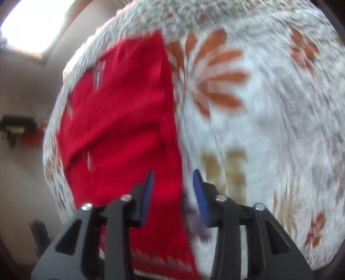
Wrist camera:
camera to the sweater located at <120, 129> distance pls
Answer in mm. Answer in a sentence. The sweater located at <120, 129> has a depth from the camera of 200 mm.
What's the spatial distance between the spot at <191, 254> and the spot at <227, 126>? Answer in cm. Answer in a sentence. The actual distance between the spot at <191, 254> and the spot at <227, 126> is close to 19.8 cm.
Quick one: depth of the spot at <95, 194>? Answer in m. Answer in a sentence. The range from the camera to the spot at <95, 194> is 0.245 m.
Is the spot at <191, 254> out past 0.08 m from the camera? yep
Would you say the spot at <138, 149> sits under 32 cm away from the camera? yep
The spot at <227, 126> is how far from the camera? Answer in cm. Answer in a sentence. The spot at <227, 126> has a depth from the camera of 13.9 cm.
